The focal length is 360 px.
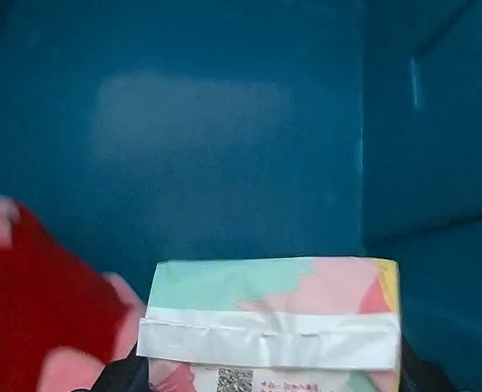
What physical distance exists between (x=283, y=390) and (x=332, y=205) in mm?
179

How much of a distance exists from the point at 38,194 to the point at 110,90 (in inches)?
3.74

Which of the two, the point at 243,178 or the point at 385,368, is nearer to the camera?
the point at 385,368

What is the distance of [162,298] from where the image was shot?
10.0cm

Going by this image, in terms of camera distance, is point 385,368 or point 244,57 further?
point 244,57

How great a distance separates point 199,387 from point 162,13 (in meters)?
0.277

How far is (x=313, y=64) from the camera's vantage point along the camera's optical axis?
264 millimetres

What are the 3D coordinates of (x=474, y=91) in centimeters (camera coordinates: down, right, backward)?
(-5.3, 10.8, -13.9)

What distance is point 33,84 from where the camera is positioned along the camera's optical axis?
255mm

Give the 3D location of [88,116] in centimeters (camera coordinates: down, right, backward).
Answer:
(-6.1, -11.6, -25.2)

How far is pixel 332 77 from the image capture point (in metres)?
0.262

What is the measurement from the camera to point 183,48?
263mm

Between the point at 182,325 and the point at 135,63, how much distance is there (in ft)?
0.743

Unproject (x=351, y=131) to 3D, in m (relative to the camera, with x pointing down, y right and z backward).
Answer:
(-0.048, 0.081, -0.256)

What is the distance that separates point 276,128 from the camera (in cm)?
25.4

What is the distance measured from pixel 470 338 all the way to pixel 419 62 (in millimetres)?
158

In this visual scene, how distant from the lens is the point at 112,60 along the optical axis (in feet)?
0.853

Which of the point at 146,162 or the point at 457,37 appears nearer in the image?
the point at 457,37

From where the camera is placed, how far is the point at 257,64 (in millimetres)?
262

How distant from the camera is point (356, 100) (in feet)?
0.852

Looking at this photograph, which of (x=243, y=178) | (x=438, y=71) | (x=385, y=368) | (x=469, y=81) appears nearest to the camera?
(x=385, y=368)

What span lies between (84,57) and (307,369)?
0.279 meters

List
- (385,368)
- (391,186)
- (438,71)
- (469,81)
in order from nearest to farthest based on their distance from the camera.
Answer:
(385,368), (469,81), (438,71), (391,186)
